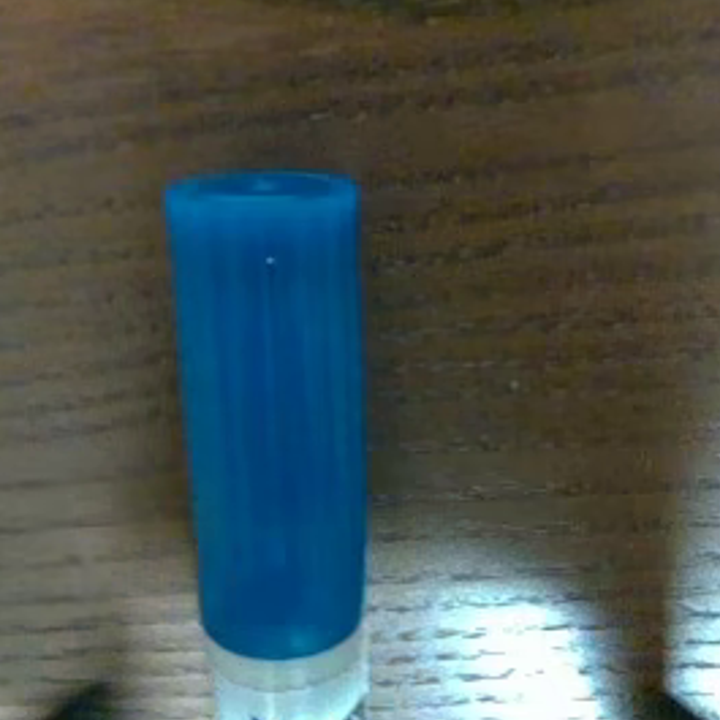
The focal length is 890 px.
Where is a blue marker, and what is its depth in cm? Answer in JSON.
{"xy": [259, 224], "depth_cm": 6.2}
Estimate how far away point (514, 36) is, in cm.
6.5
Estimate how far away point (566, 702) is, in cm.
9.1
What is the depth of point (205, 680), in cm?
9.1
